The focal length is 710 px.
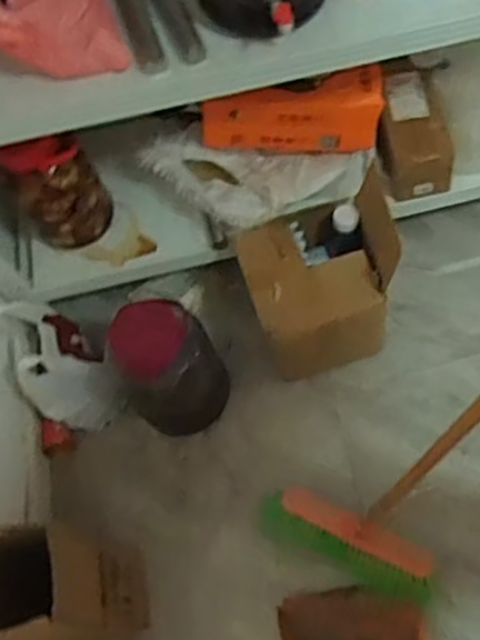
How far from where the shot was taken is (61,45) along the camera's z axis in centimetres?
107.0

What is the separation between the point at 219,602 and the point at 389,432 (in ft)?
1.576

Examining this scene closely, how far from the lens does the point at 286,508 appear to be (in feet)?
4.151

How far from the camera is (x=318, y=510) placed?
48.56 inches

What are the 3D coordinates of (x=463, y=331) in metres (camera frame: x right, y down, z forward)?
(0.515, 0.027, 1.565)

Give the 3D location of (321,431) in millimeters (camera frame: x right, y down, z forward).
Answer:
(183, 244, 1531)

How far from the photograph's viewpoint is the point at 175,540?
1475 mm

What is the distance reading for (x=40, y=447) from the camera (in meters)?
1.526

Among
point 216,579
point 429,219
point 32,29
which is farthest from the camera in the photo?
point 429,219

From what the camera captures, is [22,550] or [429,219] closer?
[22,550]

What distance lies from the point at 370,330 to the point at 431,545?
0.441 metres

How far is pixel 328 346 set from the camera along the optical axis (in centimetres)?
140.4

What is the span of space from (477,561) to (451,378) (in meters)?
0.370

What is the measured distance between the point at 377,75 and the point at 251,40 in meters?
0.310

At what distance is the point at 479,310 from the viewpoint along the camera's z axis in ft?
5.253

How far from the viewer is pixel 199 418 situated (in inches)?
60.59

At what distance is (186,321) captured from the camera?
1357 millimetres

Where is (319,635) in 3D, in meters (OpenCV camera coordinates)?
(0.147, 0.567, 1.263)

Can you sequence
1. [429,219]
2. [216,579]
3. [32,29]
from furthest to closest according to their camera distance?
[429,219] → [216,579] → [32,29]

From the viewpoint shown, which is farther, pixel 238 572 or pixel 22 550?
pixel 238 572

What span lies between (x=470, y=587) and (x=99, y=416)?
0.822m

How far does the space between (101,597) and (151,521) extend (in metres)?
0.271
